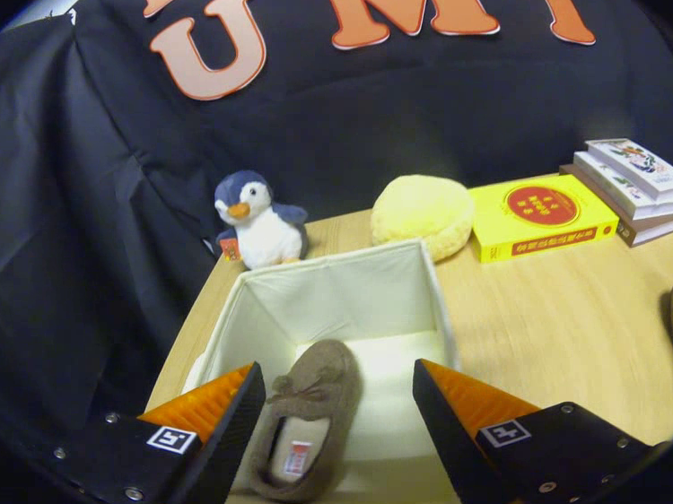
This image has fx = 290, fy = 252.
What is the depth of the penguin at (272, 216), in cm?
53.0
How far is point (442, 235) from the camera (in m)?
0.391
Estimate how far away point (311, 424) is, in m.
0.245
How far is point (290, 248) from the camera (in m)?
0.526
